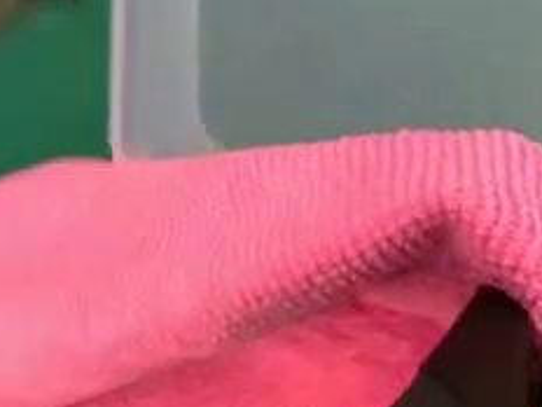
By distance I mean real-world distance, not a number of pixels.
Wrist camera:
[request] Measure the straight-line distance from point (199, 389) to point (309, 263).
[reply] about 37 mm
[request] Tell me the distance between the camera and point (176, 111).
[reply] about 225 mm
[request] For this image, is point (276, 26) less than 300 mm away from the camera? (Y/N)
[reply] Y
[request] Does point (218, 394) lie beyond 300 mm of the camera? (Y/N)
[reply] N
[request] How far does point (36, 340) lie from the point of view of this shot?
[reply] about 144 mm
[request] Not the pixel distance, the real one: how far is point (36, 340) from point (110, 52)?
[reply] about 104 mm
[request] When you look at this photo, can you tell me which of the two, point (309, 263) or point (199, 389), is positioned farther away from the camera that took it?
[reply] point (199, 389)
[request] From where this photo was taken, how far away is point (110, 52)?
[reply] about 224 mm
